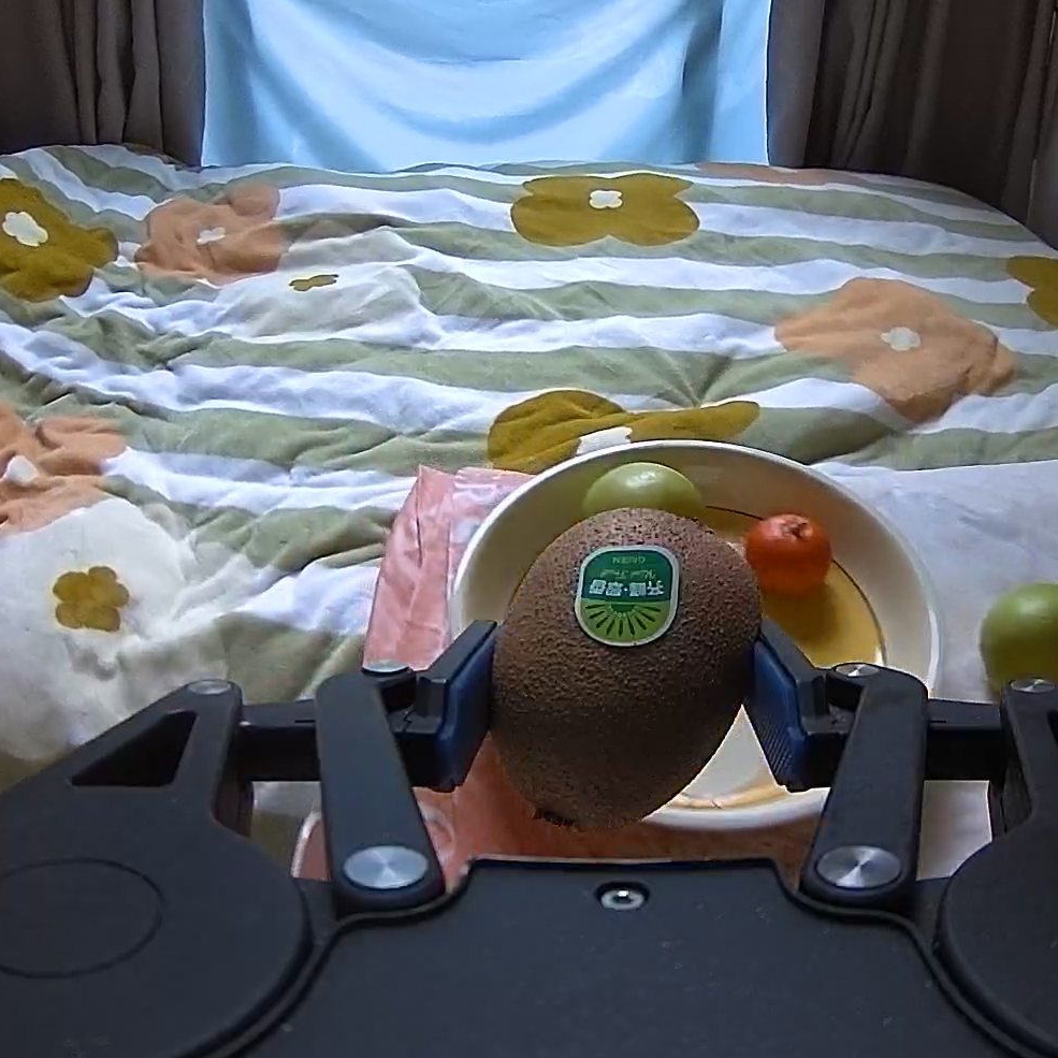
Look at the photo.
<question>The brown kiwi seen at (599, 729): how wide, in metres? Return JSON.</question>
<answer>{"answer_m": 0.042}</answer>
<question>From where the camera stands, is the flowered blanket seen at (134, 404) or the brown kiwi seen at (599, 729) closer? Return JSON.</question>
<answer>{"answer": "brown kiwi"}</answer>
